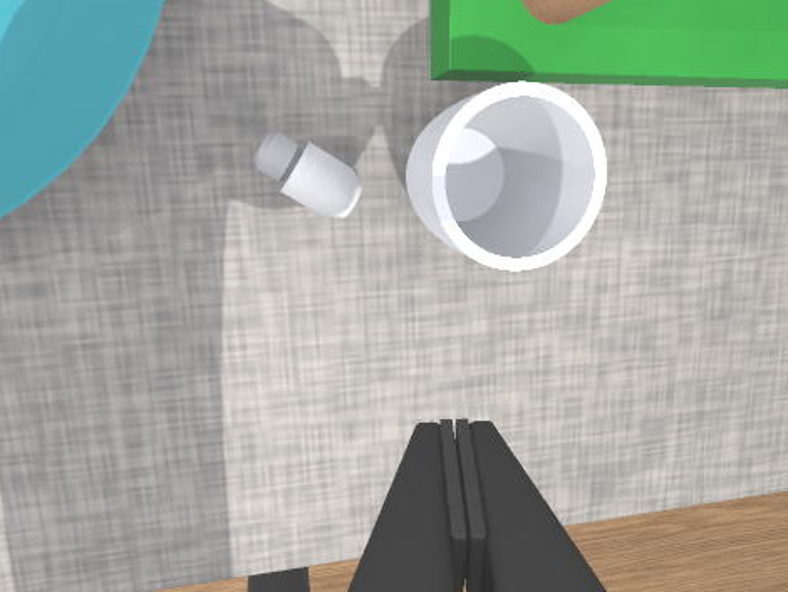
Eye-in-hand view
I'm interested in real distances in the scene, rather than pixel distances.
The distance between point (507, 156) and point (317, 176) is 7.8 cm.
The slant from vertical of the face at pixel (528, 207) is 6 deg.
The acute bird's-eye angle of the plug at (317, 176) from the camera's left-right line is 31 deg.
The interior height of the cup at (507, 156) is 6.2 cm.
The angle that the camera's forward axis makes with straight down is 17 deg.
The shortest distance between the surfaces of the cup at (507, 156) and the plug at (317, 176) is 1.7 cm.
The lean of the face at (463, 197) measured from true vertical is 90 deg.
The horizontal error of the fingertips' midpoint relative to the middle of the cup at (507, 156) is 6.6 cm.
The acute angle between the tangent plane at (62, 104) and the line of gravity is 62 deg.
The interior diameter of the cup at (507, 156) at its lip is 4.9 cm.
